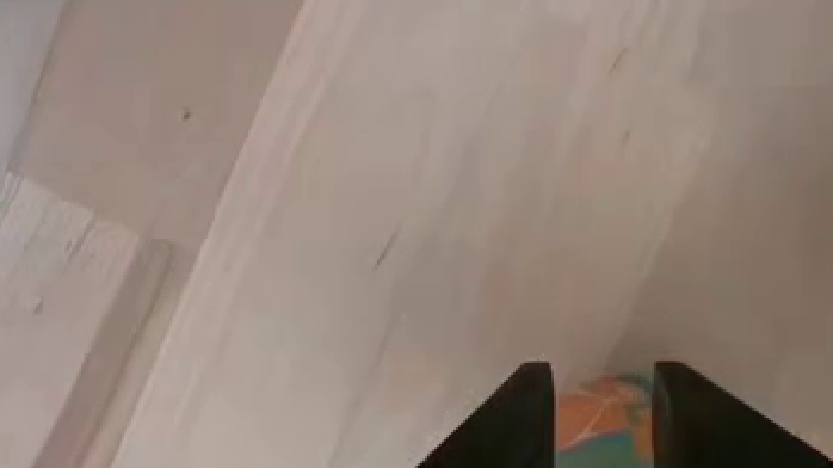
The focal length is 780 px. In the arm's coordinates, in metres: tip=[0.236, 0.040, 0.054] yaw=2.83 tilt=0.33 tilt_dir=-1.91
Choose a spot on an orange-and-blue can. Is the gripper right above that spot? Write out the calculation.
Orange-and-blue can: at (597, 407)
Going straight down, the gripper lands at: (571, 338)
Error right in the image: about 0.004 m
Error up in the image: about -0.011 m
Image right, in the arm's axes = (cos(yaw), sin(yaw)) = (cos(2.83), sin(2.83)) = (-0.952, 0.307)
Image up, in the arm's axes = (-sin(yaw), cos(yaw)) = (-0.307, -0.952)
Move = error right * image right + error up * image up = 0.004 * (-0.952, 0.307) + (-0.011) * (-0.307, -0.952) = (0.000, 0.012) m
Goal = tip + move = (0.236, 0.040) + (0.000, 0.012) = (0.236, 0.052) m
Distance to move = sqrt(0.000^2 + 0.012^2) = 0.012 m
Lined up (within 0.02 m)? 0.012 < 0.02, so yes
